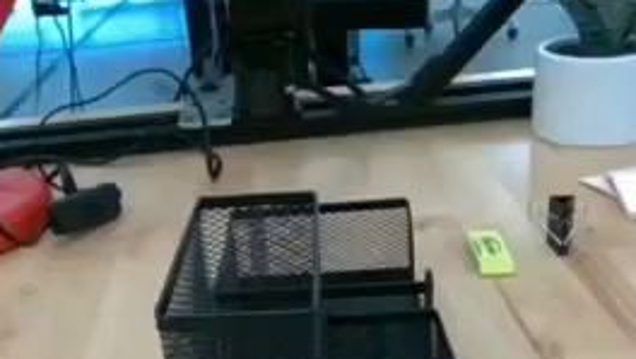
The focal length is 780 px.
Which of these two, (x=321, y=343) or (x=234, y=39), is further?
(x=234, y=39)

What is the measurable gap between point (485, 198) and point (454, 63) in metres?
0.197

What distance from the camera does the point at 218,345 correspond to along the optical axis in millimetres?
255

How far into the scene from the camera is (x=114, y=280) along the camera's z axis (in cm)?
48.8

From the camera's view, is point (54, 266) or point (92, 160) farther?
point (92, 160)

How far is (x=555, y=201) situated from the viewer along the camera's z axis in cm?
50.7

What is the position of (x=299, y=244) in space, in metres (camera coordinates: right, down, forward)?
(-0.008, 0.028, 0.336)

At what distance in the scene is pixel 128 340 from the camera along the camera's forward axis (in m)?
0.418

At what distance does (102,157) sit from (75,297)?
274 millimetres

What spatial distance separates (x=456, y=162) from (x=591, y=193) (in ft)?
0.373

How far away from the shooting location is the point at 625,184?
559 mm

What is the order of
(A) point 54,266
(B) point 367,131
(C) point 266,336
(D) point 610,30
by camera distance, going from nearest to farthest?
(C) point 266,336 → (A) point 54,266 → (D) point 610,30 → (B) point 367,131

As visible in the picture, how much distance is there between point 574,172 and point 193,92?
366 millimetres

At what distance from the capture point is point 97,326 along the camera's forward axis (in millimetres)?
434

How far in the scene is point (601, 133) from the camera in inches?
25.60

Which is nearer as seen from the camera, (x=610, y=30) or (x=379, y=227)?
(x=379, y=227)

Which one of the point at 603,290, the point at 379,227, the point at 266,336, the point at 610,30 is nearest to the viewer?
the point at 266,336

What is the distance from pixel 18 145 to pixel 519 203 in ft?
1.527

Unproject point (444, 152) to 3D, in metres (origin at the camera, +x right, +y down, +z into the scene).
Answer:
(0.103, -0.020, 0.663)

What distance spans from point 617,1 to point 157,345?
17.79 inches

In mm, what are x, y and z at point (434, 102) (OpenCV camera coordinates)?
(105, -69, 737)

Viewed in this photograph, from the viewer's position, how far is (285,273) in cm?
33.7

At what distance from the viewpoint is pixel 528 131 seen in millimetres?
699
